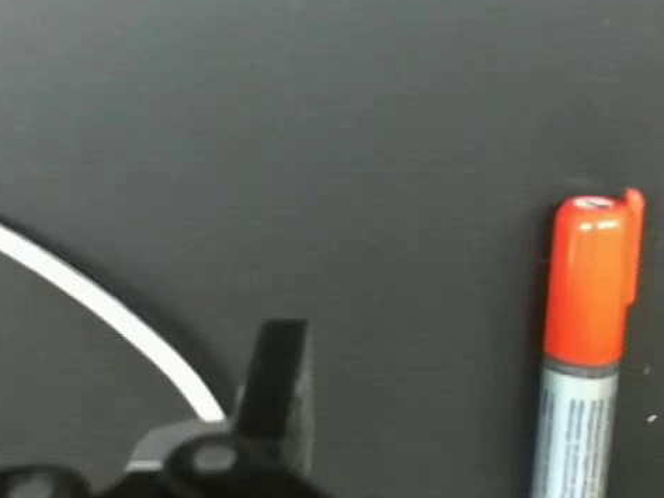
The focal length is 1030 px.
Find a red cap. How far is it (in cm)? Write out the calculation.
Pixel: (593, 284)
Opposite edges: (585, 365), (600, 197)
Size in pixels = √((600 − 585)² + (365 − 197)²) = 169 px
Actual size ≈ 3.9 cm
Distance = focal length × actual size ÷ size in pixels = 1030 × 3.9 ÷ 169 = 23.8 cm
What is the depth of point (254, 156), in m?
0.23
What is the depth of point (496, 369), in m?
0.25
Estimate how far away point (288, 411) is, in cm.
12.8
